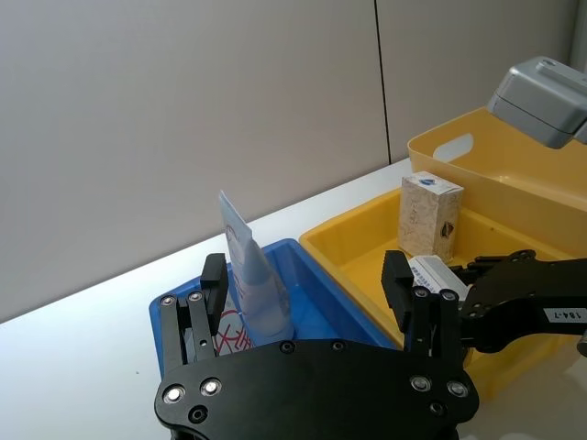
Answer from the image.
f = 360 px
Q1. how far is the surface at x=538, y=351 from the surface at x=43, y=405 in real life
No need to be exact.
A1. 48 centimetres

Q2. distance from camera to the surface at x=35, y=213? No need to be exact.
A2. 47 centimetres

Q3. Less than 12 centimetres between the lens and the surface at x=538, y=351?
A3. no

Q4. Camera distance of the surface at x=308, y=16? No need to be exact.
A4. 52 centimetres

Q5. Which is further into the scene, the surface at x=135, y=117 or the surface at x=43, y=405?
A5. the surface at x=135, y=117

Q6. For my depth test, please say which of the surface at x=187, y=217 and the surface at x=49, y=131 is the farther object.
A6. the surface at x=187, y=217

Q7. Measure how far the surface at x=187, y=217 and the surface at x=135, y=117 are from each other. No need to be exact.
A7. 17 centimetres

